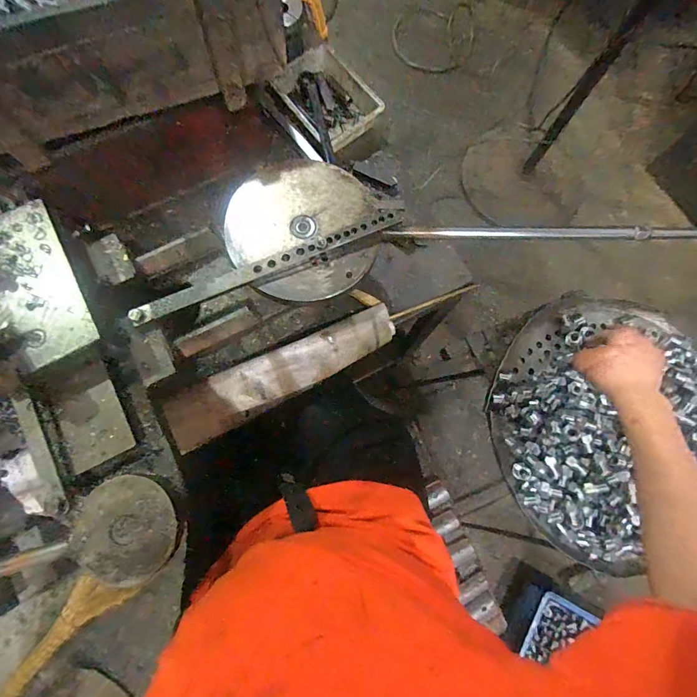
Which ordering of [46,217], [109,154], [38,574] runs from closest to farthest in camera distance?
[46,217] < [109,154] < [38,574]

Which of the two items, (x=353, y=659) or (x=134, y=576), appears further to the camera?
(x=134, y=576)

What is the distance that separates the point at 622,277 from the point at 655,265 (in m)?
0.105

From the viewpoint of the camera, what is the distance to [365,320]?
1.904 ft

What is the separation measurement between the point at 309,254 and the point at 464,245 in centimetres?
116.5

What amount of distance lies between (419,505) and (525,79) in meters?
1.503

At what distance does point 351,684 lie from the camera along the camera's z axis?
200 millimetres

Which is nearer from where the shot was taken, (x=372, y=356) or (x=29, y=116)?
(x=29, y=116)

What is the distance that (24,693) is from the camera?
3.545 ft

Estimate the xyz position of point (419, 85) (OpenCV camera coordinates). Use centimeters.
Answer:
(29.0, -107.7, 158.6)

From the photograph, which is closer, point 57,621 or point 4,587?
point 4,587

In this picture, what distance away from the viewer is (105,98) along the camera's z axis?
1.453 feet

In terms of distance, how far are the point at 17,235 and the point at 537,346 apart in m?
0.689

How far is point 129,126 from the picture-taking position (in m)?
0.494

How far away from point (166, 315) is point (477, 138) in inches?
57.30

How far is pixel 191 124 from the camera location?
556 millimetres

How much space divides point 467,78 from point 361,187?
1.358m

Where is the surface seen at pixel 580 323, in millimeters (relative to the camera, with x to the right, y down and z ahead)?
(362, -38, 603)

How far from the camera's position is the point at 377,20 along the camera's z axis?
1.841m

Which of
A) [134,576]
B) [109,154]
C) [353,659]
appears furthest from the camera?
[109,154]

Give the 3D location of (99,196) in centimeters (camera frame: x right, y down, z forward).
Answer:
(-35.0, -21.3, 54.4)

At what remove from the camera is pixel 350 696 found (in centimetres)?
19.3

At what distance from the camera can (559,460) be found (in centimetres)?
55.5
